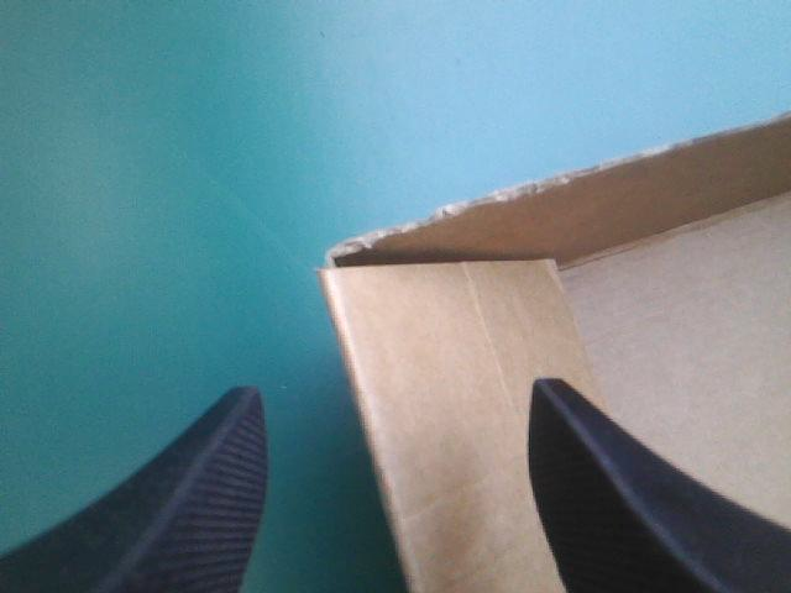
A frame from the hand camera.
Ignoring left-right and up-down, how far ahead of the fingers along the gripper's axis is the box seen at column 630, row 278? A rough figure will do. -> about 119 mm
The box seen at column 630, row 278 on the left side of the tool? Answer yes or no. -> no
